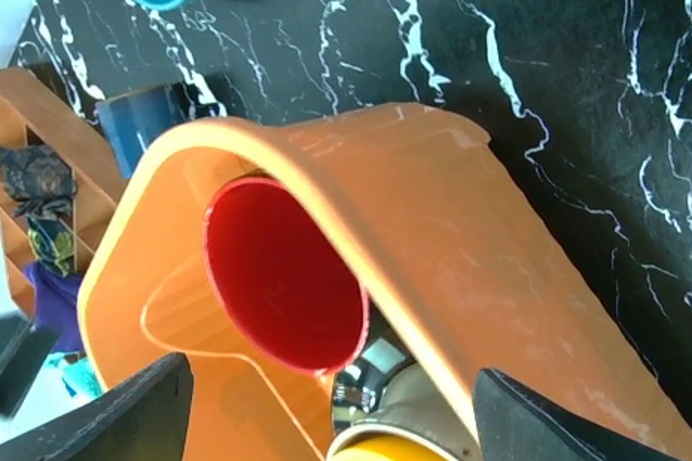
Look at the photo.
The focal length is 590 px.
<question>What's the lateral misalignment of the red mug located at (x=283, y=275) relative to the jaws? I need it in centimeters.</question>
<answer>left by 2.6</answer>
